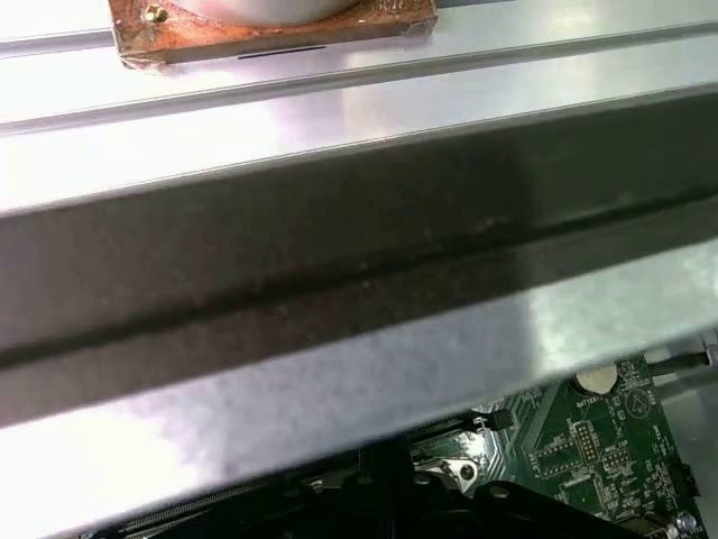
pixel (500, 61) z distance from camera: 236 millimeters.
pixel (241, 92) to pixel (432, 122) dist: 93 millimeters.
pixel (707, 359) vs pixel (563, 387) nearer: Pixel (563, 387).
